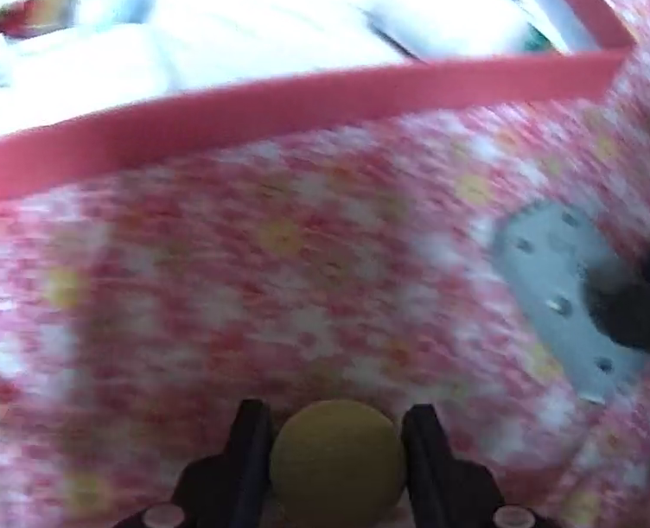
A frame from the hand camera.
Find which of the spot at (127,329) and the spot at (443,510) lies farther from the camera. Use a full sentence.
Of the spot at (127,329) and the spot at (443,510), the one sitting further away is the spot at (127,329).
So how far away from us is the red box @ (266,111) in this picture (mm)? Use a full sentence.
In camera coordinates, the red box @ (266,111) has a depth of 159 millimetres.
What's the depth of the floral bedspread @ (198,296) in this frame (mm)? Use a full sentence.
The estimated depth of the floral bedspread @ (198,296) from the camera is 145 millimetres.
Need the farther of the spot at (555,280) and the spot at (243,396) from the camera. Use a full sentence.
Between the spot at (555,280) and the spot at (243,396), the more distant from the lens is the spot at (555,280).
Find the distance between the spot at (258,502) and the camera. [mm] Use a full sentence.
The distance from the camera to the spot at (258,502) is 94 millimetres.
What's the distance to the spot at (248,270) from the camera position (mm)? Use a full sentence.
The camera's distance to the spot at (248,270) comes out to 150 millimetres.
